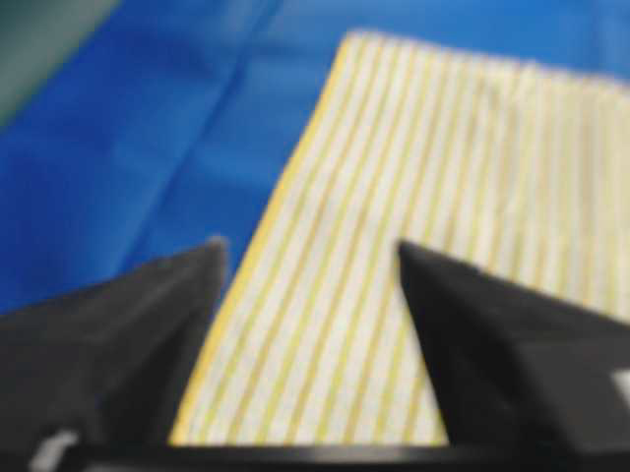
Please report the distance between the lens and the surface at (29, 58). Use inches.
Depth: 18.2 inches.

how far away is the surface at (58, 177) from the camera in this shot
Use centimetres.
It's about 41.0 centimetres away.

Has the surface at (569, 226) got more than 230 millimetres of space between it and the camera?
yes

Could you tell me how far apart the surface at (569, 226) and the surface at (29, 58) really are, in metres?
Just about 0.398 metres.

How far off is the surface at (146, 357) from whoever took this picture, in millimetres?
The camera is 112 millimetres from the surface at (146, 357).

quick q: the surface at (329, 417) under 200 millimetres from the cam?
no

